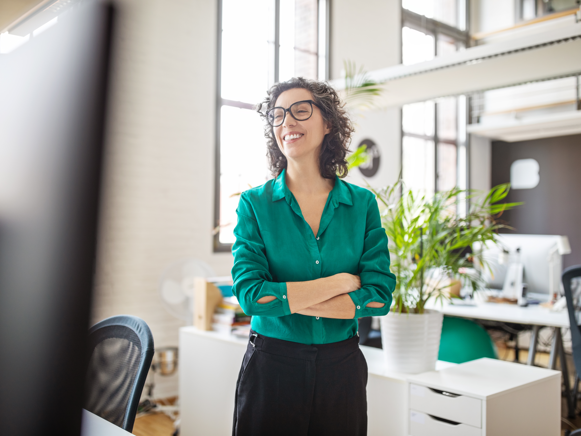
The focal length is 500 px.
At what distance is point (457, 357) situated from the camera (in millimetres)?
3173

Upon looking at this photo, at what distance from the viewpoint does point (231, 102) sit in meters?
4.66

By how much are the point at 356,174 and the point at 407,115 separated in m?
1.59

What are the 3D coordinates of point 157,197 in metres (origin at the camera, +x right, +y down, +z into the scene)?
(-1.07, -0.17, 3.99)

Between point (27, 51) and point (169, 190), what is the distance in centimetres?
148

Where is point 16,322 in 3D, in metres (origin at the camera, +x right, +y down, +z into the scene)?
(-0.33, 0.12, 0.59)

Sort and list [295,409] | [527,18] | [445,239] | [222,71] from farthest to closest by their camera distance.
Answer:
[527,18] → [222,71] → [445,239] → [295,409]

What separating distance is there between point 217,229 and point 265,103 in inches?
64.1

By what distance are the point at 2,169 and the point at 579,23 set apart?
367 cm

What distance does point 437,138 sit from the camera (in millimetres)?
7365

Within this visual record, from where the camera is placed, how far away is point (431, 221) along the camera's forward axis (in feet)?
7.13

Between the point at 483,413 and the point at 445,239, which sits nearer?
the point at 483,413

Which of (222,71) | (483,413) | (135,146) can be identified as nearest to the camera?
(483,413)

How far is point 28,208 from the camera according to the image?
133 inches

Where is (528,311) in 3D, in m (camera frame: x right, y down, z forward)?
(1.69, 0.66, 3.52)

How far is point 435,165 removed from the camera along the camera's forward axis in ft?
24.0

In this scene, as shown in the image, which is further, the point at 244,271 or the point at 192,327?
the point at 192,327

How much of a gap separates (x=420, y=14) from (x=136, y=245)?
5290 mm

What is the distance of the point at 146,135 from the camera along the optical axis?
393cm

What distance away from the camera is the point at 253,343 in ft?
4.60

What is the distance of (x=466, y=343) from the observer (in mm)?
3277

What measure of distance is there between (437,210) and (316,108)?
3.07 feet

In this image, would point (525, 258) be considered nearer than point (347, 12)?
Yes
